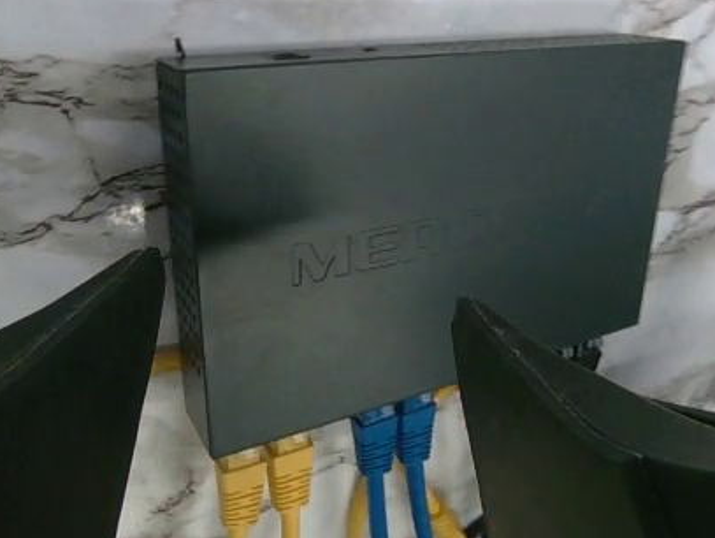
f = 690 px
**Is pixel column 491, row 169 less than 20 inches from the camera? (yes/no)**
yes

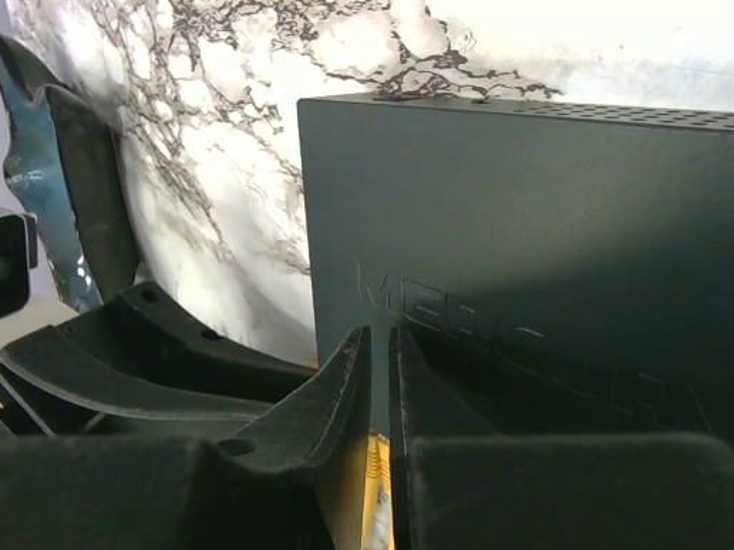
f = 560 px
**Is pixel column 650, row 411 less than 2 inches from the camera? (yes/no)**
no

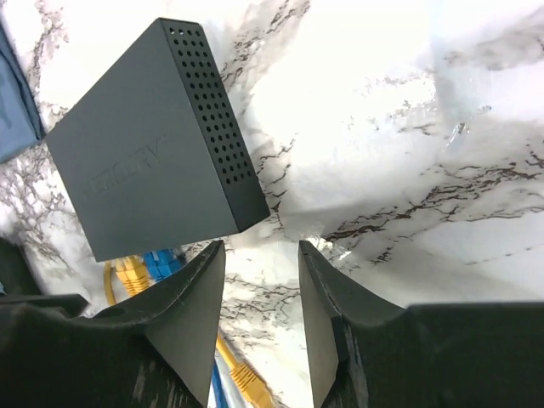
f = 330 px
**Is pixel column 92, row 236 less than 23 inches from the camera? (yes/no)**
yes

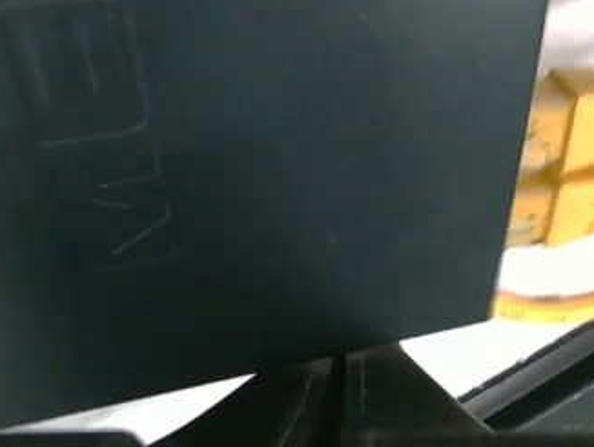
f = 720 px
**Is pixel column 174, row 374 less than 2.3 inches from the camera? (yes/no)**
no

